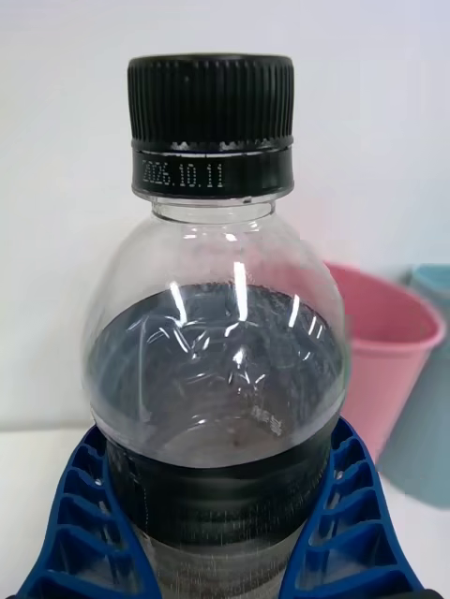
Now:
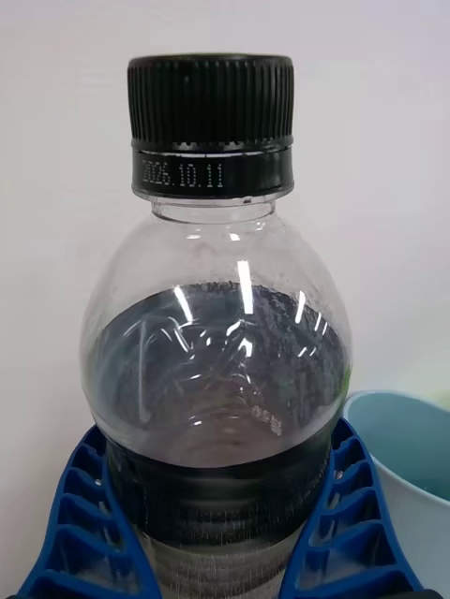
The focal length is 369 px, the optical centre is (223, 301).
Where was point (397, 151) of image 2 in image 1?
out of view
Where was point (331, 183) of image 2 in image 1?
[422, 21]
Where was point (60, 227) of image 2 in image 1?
[173, 48]
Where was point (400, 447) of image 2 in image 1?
out of view
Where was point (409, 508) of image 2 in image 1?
out of view
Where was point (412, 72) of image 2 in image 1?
out of view
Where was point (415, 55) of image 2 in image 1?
out of view
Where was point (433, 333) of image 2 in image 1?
out of view
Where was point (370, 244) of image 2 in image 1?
out of view
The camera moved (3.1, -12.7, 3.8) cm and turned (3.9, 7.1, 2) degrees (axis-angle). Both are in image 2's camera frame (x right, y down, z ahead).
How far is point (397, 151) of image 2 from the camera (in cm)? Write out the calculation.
Match in image 1: out of view, so can't triangulate
Estimated depth ≈ 32.8 cm
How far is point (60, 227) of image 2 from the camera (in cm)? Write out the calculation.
Match in image 1: (173, 48)
Lens distortion: small
Without the rotation = (173, 48) rotated by (-3.9, -7.1, -2) degrees = (120, 80)
Shift in y = 80 - 227 = -147 px
Pixels from centre = 80 - 301 = -221 px
Depth = (focal length · move down - pixels from centre · move ahead) / shift = (369 · (-12.7) - (-221) · 3.8) / (-147) = (-4686.3 - (-839.8)) / (-147) = -3846.5 / (-147) = 26.2 cm
